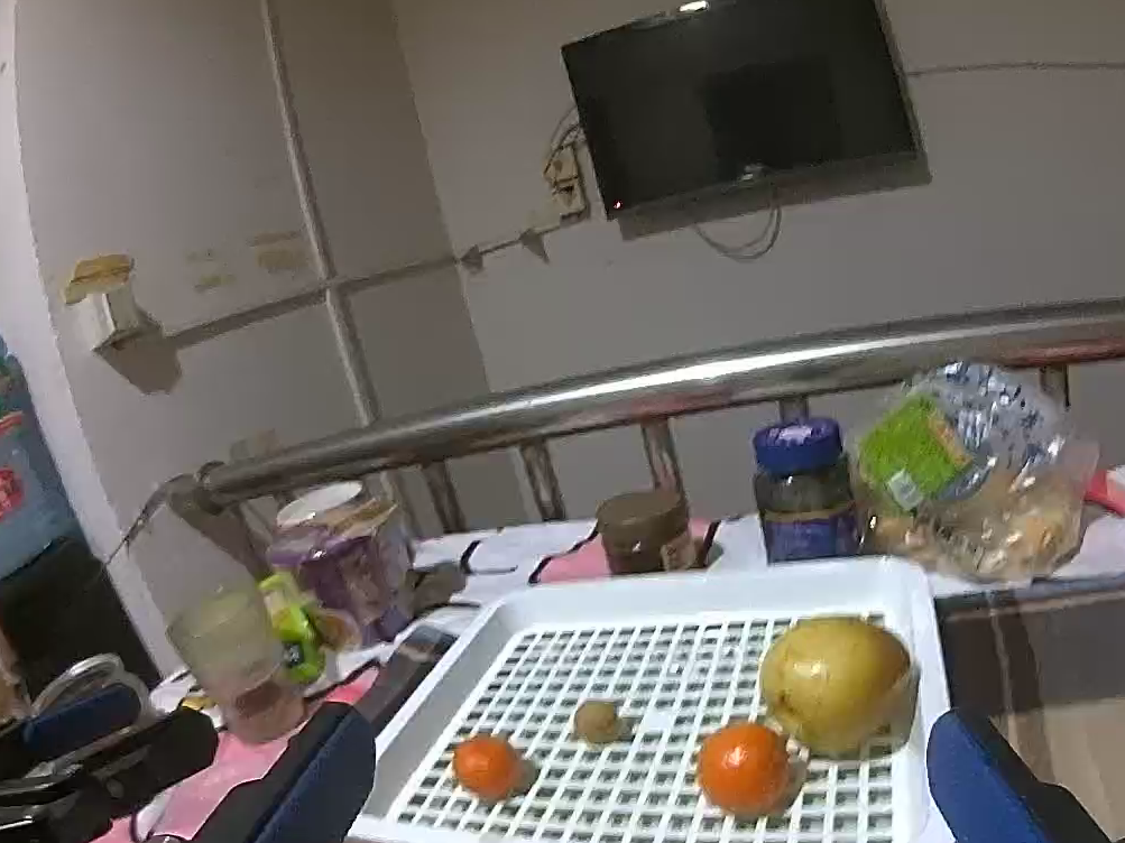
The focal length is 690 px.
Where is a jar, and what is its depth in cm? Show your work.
Pixel: (802, 470)
Opposite edges: (791, 421), (815, 557)
Size in the image = sqrt((815 - 791)^2 + (557 - 421)^2) = 138 px
Real size ≈ 9.6 cm
Depth = focal length * real size / size in the image = 690 * 9.6 / 138 = 48.0 cm
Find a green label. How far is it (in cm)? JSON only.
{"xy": [914, 455], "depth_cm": 45.5}
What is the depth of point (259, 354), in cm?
115.7
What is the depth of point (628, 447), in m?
1.89
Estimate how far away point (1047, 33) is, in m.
1.12
